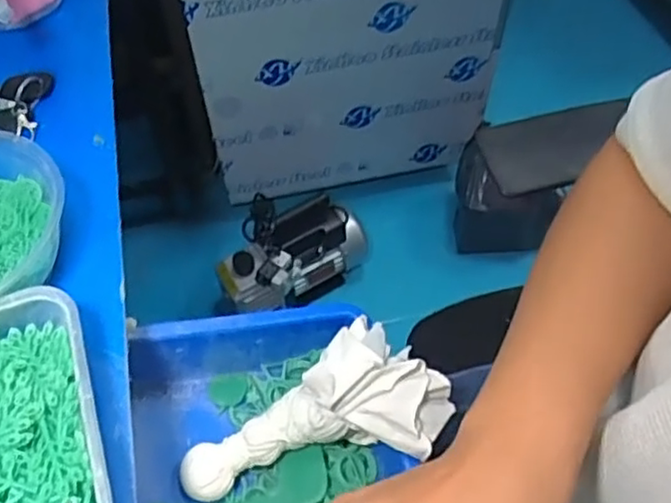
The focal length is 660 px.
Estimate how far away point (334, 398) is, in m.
0.440
